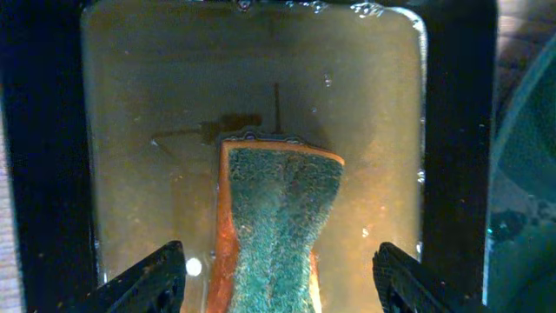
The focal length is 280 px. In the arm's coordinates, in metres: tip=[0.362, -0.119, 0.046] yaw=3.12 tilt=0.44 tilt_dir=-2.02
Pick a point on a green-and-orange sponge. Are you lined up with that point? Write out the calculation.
Green-and-orange sponge: at (278, 200)
Where the gripper would land: (267, 235)
Error right in the picture ≈ 0.004 m
Error up in the picture ≈ 0.014 m
Picture right, in the arm's axes = (cos(yaw), sin(yaw)) = (cos(3.12), sin(3.12)) = (-1.000, 0.022)
Picture up, in the arm's axes = (-sin(yaw), cos(yaw)) = (-0.022, -1.000)
Move = error right × picture right + error up × picture up = 0.004 × (-1.000, 0.022) + 0.014 × (-0.022, -1.000) = (-0.004, -0.014) m
Target = tip + move = (0.362, -0.119) + (-0.004, -0.014) = (0.358, -0.133) m
Distance to move = √((-0.004)² + (-0.014)²) = 0.015 m
Lined up (within 0.02 m)? 0.015 < 0.02, so yes
